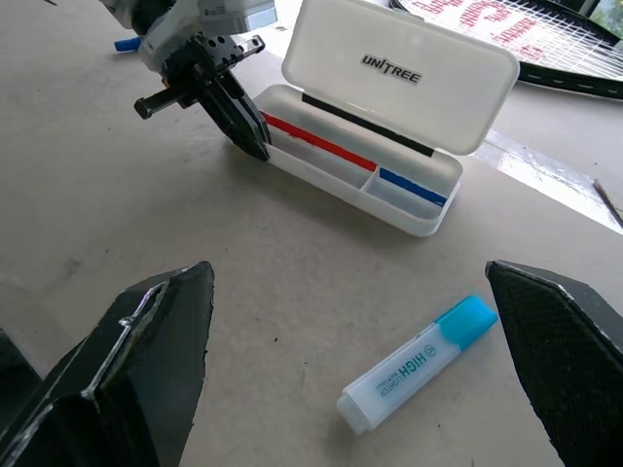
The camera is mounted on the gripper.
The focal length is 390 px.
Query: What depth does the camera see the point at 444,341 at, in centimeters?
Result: Approximately 22.3 centimeters
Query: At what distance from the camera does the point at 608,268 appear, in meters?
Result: Approximately 0.272 meters
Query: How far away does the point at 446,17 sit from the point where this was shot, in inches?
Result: Approximately 20.4 inches
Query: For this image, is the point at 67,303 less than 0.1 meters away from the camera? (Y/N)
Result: N
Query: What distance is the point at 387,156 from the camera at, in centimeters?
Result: Approximately 32.0 centimeters
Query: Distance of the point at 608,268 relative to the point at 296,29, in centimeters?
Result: Approximately 29.7 centimeters
